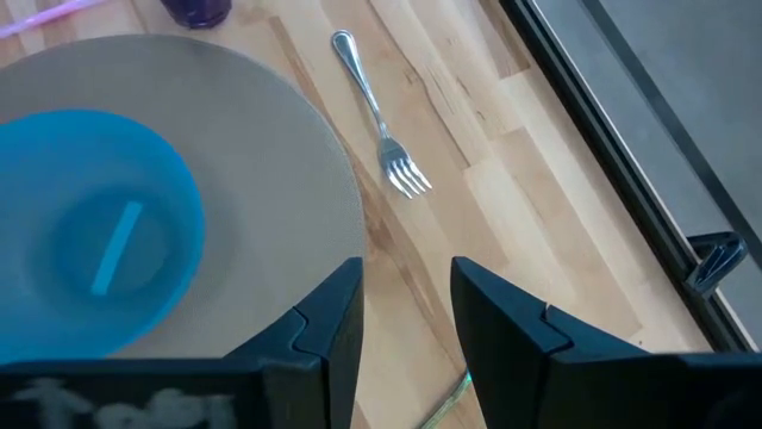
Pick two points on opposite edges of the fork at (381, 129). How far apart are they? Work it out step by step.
Actual span ≈ 17.9 cm
Endpoints: (332, 36), (416, 194)
Span in the image = √((416 − 332)² + (194 − 36)²) = 179 px
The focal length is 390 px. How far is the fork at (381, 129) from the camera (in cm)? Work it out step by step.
Distance = focal length × actual span / span in the image = 390 × 17.9 / 179 = 39.0 cm
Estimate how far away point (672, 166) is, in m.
1.452
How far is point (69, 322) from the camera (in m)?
0.284
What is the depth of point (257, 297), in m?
0.318
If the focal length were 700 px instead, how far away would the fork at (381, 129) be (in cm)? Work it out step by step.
Distance = focal length × actual span / span in the image = 700 × 17.9 / 179 = 70.0 cm
